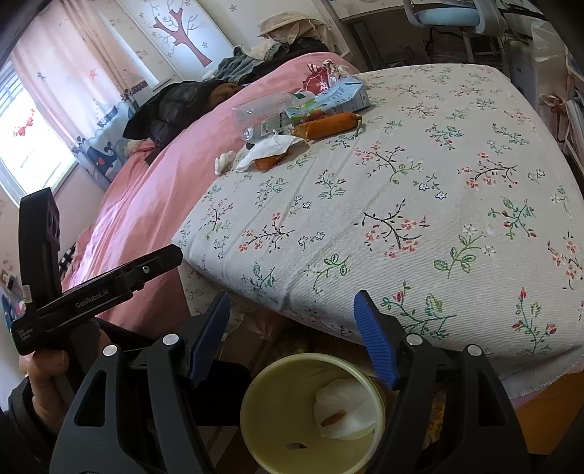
Input: For point column 471, row 226 and point column 157, row 236, which is farther from the camera?
Output: My answer is point column 157, row 236.
Input: How long would a straight line from point column 430, row 230 to point column 103, row 224 be? Report lengths in inches.
Output: It's about 43.8 in.
Input: How far is point column 344, row 395 from me, looking through this camera? Report lengths in inches.
Output: About 16.3 in.
